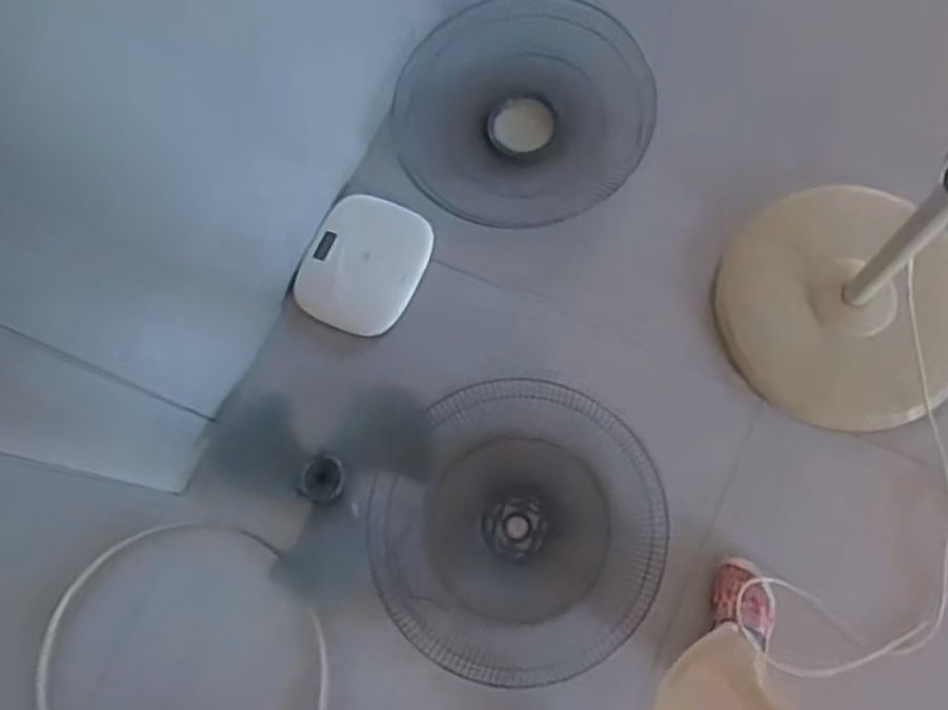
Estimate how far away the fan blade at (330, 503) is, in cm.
127.6
